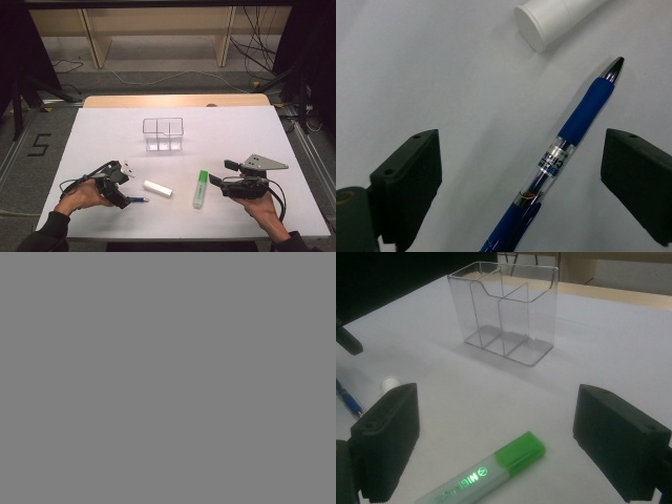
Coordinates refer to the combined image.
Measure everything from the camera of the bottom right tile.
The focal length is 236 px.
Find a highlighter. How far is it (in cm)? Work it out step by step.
Position in the image: (484, 476)
Edges: (470, 468), (486, 494)
Apparent size = √((486 − 470)² + (494 − 468)²) = 31 px
Real size ≈ 2.3 cm
Depth = focal length × real size ÷ apparent size = 236 × 2.3 ÷ 31 = 17.5 cm
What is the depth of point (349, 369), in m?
0.369
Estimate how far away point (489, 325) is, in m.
0.301
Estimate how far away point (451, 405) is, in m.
0.273
